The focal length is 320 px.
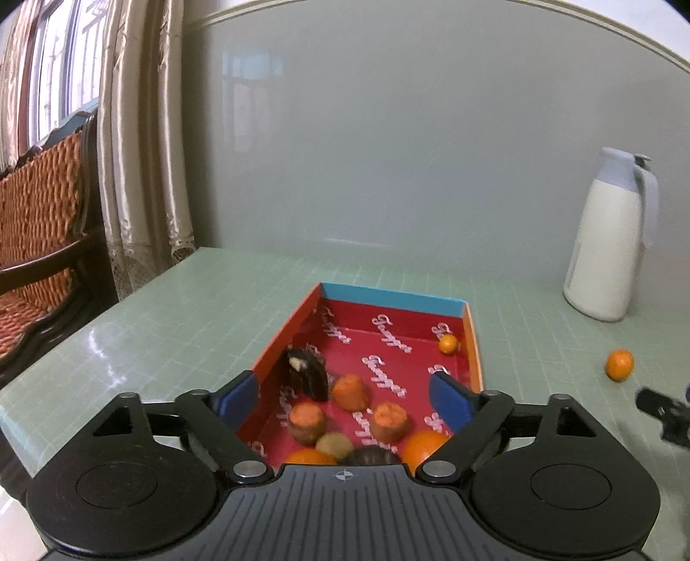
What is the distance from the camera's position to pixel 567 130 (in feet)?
1.269

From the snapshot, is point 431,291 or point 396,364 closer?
point 396,364

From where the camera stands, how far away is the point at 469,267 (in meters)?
0.545

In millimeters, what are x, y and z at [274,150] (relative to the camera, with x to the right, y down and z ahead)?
(-132, -281, 559)

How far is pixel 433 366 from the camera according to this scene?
1.036ft

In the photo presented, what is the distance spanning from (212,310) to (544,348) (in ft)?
1.408

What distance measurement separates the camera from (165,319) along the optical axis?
38.2cm

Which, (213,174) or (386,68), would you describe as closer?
(386,68)

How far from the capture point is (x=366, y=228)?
57.4 centimetres

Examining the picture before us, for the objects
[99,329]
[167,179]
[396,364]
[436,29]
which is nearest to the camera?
[396,364]

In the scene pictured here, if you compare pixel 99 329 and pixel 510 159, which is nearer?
pixel 99 329

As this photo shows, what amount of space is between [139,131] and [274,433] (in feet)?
2.064

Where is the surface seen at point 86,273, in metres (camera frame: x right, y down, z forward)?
(-0.619, -0.060, 0.592)

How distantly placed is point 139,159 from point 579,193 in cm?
83.3

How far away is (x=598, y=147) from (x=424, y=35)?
0.352 m

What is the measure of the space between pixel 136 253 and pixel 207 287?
253mm

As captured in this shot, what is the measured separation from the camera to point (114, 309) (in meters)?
0.396

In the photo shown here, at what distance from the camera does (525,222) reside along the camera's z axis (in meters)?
0.479

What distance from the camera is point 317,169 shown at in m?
0.553

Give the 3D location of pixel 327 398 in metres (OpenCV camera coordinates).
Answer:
(-0.014, 0.085, 0.267)

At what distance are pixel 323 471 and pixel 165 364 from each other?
1.007 feet

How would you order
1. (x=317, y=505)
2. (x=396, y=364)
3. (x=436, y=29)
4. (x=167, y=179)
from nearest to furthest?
(x=317, y=505), (x=396, y=364), (x=436, y=29), (x=167, y=179)

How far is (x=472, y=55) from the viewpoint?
38.6cm
